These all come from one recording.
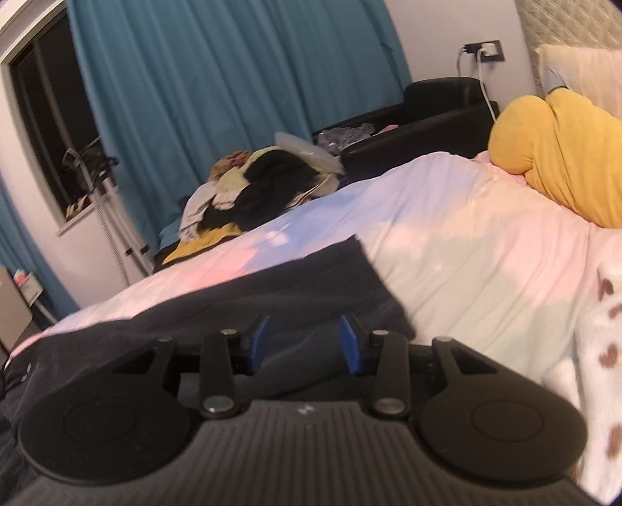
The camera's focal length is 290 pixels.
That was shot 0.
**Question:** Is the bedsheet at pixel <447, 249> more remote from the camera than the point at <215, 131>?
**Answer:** No

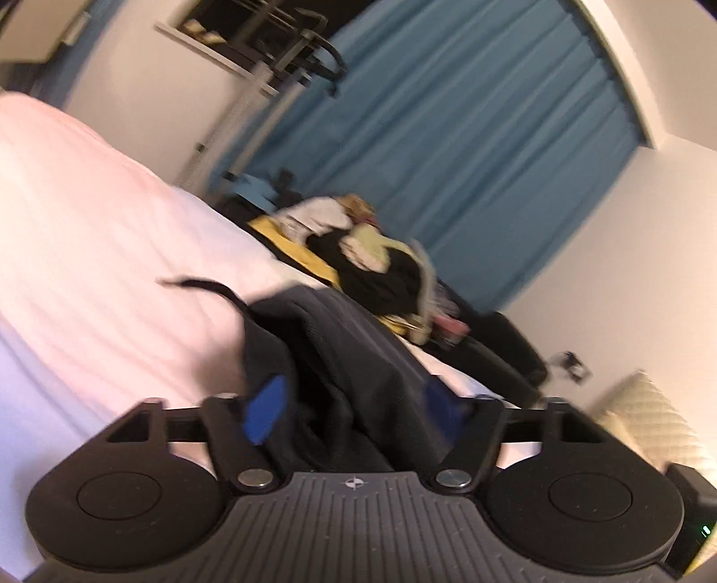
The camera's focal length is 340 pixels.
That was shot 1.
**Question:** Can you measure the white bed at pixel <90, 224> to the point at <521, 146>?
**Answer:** 175.4 centimetres

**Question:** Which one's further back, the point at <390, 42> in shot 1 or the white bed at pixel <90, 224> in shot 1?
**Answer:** I think the point at <390, 42> in shot 1.

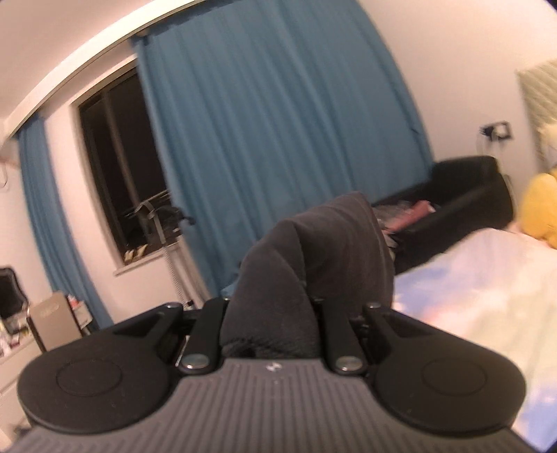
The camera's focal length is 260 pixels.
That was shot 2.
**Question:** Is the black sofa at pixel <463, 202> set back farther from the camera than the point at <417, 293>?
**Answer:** Yes

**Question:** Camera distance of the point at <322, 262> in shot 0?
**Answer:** That's 37.8 centimetres.

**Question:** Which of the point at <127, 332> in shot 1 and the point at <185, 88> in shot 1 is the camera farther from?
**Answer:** The point at <185, 88> in shot 1 is the more distant one.

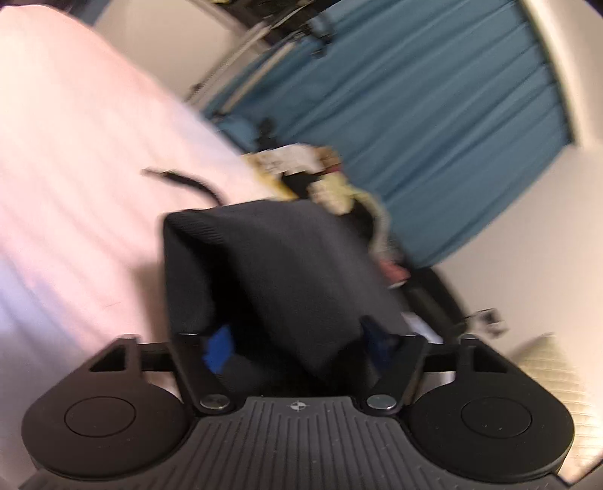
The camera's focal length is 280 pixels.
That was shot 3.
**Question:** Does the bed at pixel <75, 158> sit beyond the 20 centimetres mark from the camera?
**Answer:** No

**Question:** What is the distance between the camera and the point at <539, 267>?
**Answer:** I'd estimate 119.7 centimetres.

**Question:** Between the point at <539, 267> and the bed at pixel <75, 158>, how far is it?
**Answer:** About 188.9 centimetres, straight-line.

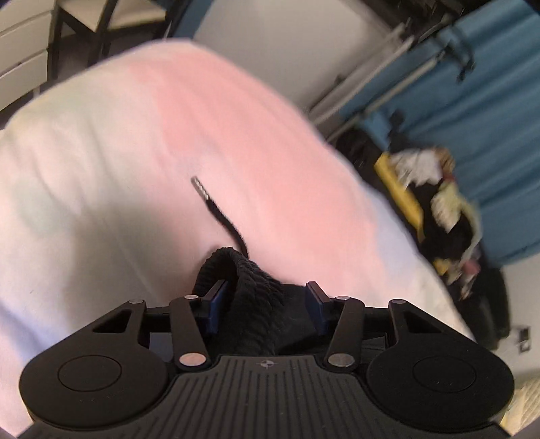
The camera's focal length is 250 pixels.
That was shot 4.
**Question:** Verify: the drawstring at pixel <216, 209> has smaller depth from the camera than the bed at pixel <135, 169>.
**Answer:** No

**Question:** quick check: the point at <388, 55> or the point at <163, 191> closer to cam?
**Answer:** The point at <163, 191> is nearer.

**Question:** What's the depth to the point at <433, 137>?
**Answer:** I'd estimate 108.5 centimetres.

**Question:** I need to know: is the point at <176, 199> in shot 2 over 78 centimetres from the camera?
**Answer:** Yes

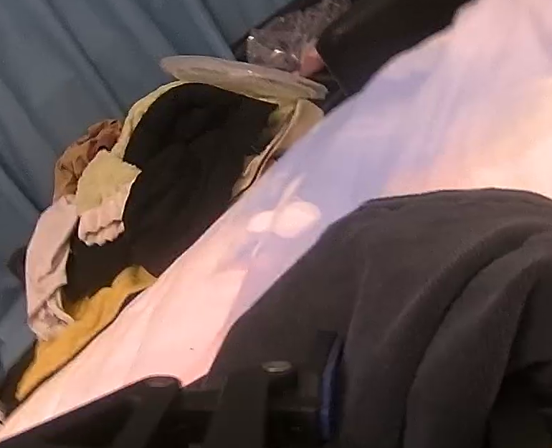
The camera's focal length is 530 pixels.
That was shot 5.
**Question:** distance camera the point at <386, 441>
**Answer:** I'd estimate 8.7 centimetres.

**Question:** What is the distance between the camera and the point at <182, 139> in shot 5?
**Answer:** Its depth is about 94.2 centimetres.

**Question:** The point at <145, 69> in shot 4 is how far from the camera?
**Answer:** Somewhere near 19.2 centimetres.

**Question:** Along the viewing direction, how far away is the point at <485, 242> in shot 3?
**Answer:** The point at <485, 242> in shot 3 sits about 162.3 centimetres away.

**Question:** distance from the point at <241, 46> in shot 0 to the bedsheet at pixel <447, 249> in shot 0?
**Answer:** roughly 139.3 centimetres

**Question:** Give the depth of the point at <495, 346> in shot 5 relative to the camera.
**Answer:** Around 7.9 centimetres.

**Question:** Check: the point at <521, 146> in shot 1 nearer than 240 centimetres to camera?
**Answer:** Yes

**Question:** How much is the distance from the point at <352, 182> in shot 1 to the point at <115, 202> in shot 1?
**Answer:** They're about 127.6 centimetres apart.

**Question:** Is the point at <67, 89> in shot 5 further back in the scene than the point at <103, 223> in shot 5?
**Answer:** Yes

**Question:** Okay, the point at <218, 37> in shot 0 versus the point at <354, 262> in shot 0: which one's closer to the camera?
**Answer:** The nearer one is the point at <354, 262> in shot 0.

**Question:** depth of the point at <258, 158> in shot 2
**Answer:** About 147.9 centimetres.

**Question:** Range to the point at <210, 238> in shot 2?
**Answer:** It's 151.1 centimetres away.

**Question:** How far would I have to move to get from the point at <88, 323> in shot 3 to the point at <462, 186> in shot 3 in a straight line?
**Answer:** Roughly 185.8 centimetres.

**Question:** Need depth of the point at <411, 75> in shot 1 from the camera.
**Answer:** The camera is 120.9 centimetres from the point at <411, 75> in shot 1.

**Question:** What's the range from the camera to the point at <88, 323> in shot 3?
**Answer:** It's about 9.5 centimetres away.

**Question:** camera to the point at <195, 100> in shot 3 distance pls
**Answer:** The depth is 102.9 centimetres.

